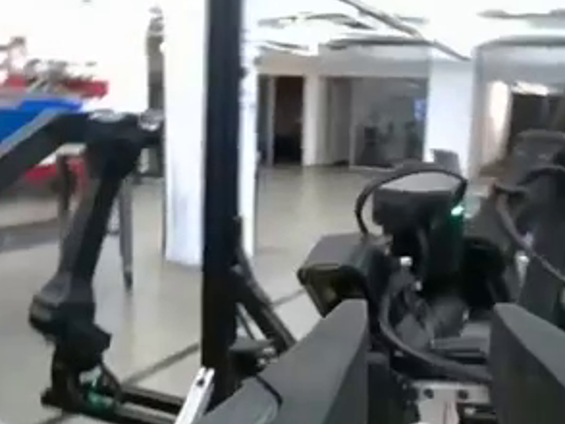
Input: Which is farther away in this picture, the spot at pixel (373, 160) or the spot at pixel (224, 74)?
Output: That's the spot at pixel (373, 160).
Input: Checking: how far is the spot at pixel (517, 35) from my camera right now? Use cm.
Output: I'd estimate 476 cm.
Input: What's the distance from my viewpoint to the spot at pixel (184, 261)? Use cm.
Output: I'd estimate 475 cm.
